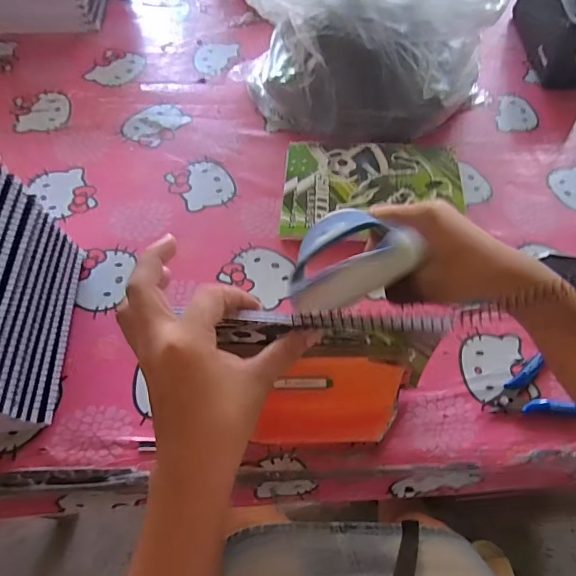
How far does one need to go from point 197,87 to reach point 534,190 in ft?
1.600

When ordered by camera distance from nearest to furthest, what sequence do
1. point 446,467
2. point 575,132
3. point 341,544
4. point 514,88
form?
point 446,467, point 341,544, point 575,132, point 514,88

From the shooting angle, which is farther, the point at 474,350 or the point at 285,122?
the point at 285,122

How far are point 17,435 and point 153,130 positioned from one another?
41.2 cm

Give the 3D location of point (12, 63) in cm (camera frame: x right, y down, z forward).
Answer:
(-38.5, -31.2, 75.8)

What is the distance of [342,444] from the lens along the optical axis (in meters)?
0.386

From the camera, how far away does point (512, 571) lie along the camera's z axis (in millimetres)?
927

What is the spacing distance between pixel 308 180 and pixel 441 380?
286 mm

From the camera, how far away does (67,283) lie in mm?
495

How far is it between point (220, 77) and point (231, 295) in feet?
1.731

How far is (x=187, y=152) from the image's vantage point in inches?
24.65

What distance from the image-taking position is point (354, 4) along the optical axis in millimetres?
538

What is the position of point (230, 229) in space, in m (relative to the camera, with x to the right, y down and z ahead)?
(-0.062, -0.063, 0.549)

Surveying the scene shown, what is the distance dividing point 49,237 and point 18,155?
0.219m

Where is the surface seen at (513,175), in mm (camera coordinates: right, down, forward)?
(295, -142, 561)

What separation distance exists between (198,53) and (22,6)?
0.829 ft

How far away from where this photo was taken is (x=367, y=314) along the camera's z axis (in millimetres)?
315

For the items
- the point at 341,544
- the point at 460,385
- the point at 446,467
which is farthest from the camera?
the point at 341,544

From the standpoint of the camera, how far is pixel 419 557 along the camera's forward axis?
0.504m

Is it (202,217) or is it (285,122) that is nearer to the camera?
(202,217)

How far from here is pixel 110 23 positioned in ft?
2.632

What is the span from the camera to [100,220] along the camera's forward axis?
57.0cm
